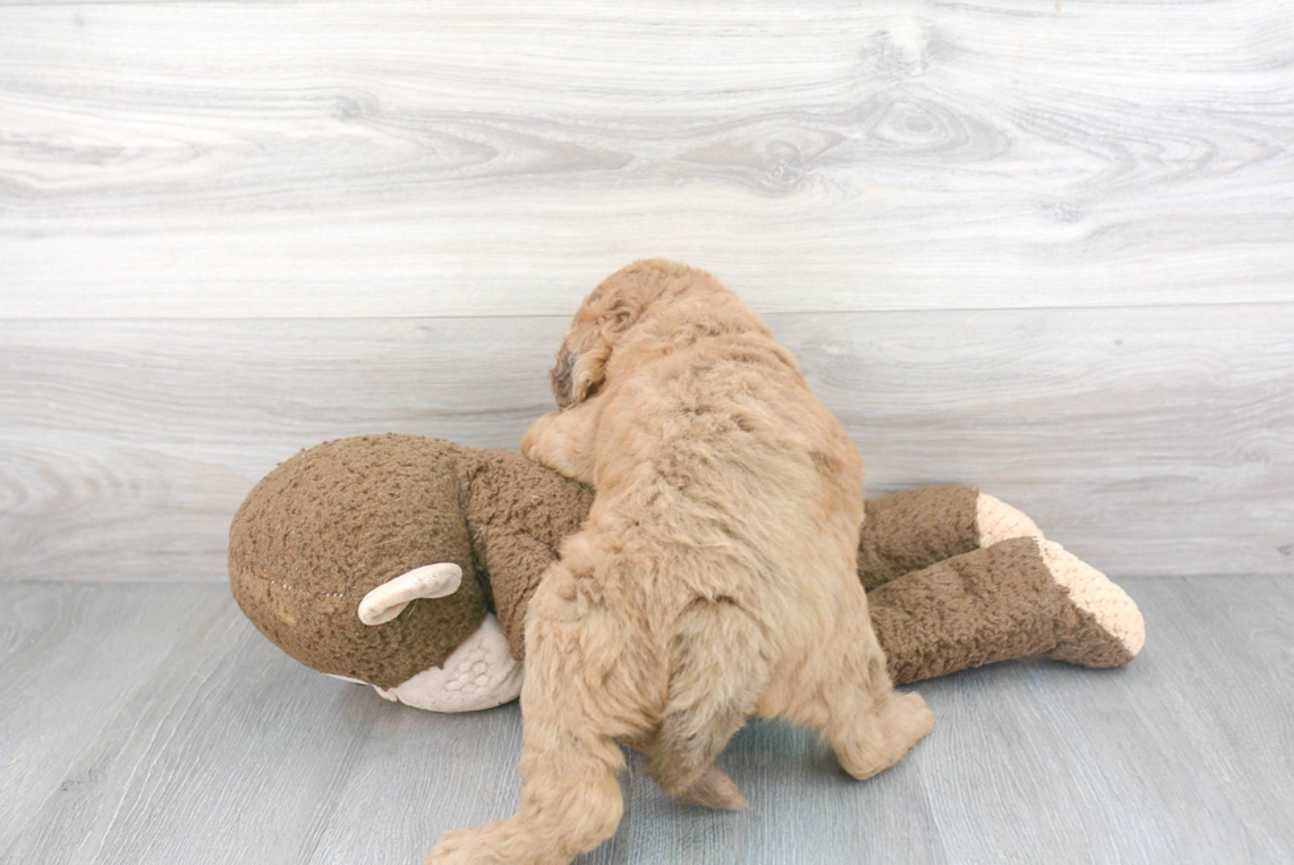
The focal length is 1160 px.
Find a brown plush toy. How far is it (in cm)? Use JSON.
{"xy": [501, 520], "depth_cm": 63.8}
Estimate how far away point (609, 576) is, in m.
0.536
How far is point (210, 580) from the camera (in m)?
0.834
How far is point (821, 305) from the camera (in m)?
0.733
